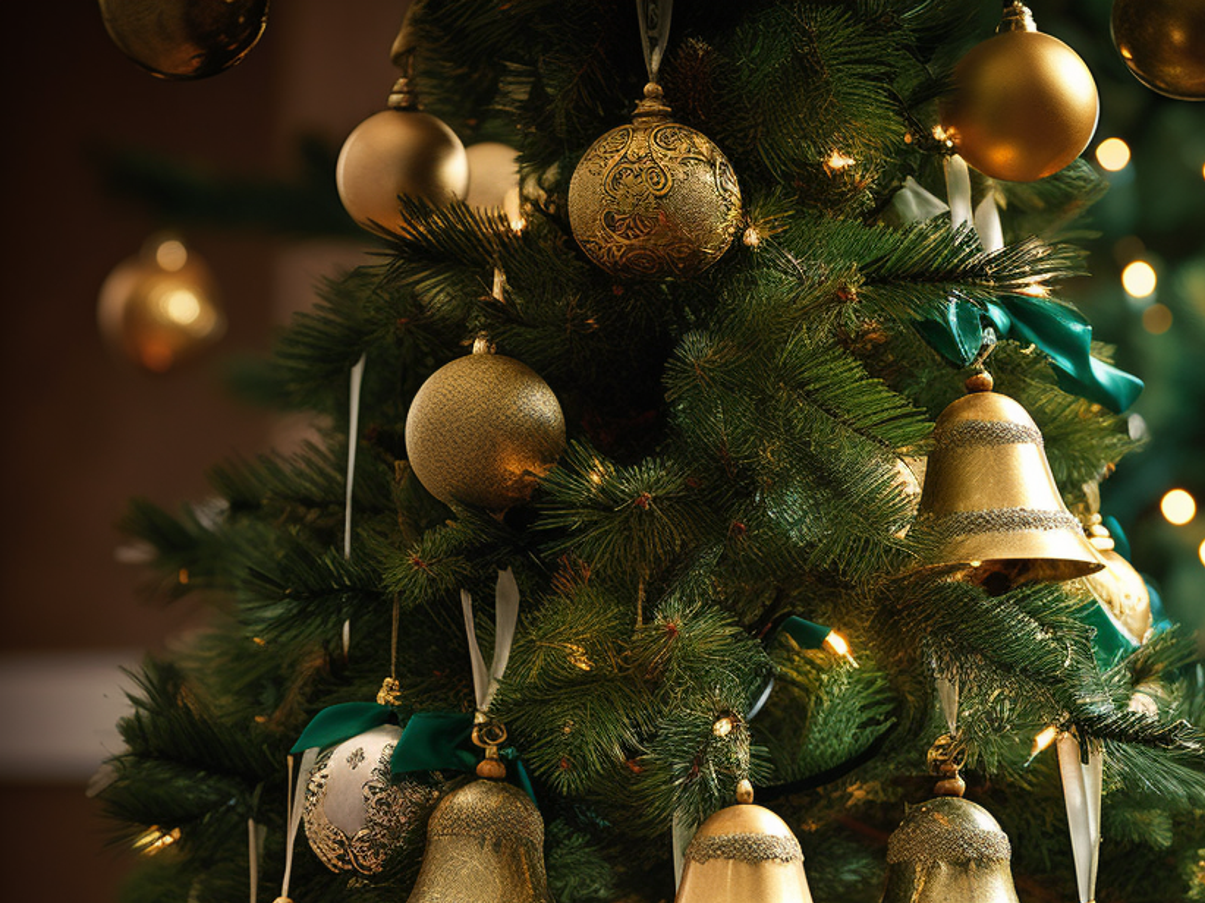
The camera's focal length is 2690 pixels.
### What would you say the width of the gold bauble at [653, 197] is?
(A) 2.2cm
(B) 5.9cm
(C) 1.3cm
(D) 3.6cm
(B)

